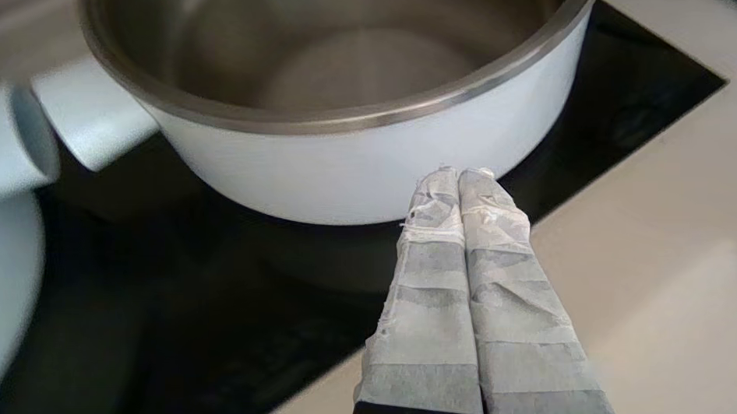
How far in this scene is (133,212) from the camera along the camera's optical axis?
1.181 feet

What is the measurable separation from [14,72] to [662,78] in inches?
20.83

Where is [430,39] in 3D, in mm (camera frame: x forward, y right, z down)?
(404, 50, -135)

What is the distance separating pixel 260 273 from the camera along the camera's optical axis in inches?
12.73

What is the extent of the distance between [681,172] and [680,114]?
52mm

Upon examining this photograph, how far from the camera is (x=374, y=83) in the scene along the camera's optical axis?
386 mm

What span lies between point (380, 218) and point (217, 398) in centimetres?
13.9

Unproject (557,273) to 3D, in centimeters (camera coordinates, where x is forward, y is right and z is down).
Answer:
(29.7, 11.5, 4.1)

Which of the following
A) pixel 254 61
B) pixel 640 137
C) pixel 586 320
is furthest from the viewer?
pixel 254 61

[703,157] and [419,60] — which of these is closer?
[703,157]

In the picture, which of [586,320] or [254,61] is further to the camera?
[254,61]

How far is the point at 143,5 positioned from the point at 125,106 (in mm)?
111

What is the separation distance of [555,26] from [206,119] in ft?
0.574

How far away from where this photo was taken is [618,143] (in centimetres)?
33.9

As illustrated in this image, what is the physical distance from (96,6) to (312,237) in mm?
185

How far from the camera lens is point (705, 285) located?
0.279 m

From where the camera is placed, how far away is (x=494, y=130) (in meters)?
0.280

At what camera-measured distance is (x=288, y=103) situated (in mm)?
385

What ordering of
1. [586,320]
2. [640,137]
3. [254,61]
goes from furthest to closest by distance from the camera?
1. [254,61]
2. [640,137]
3. [586,320]

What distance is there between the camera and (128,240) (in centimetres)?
34.8

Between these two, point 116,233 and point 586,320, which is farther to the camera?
point 116,233

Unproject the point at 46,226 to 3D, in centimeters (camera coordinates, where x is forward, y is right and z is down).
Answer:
(36.1, -21.7, 1.3)

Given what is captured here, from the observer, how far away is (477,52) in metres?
0.385
